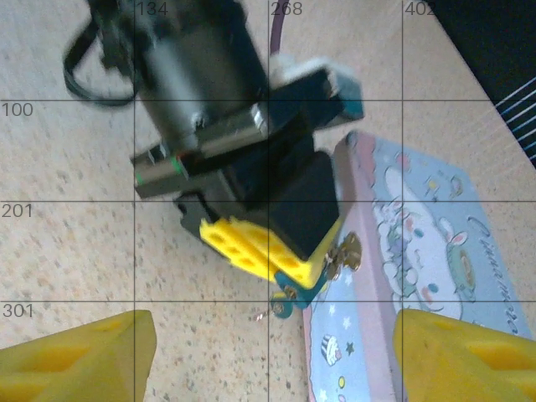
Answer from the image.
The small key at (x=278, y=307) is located 0.079 m from the end effector's fingertips.
